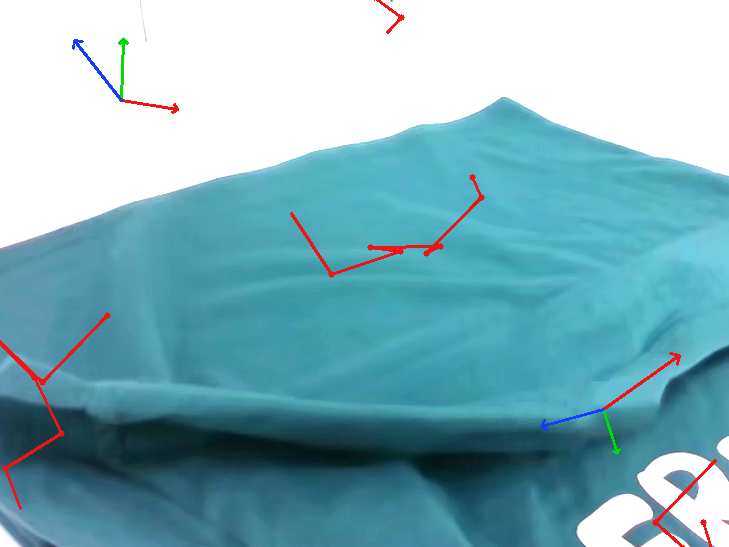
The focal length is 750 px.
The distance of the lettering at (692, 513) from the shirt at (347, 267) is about 0.223 metres.
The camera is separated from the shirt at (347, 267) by 0.432 metres.
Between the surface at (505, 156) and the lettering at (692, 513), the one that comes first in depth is the lettering at (692, 513).
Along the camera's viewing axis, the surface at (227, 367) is 0.351 metres out.
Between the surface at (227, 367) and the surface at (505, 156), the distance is 0.311 metres.
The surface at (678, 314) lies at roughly 0.390 metres from the camera.
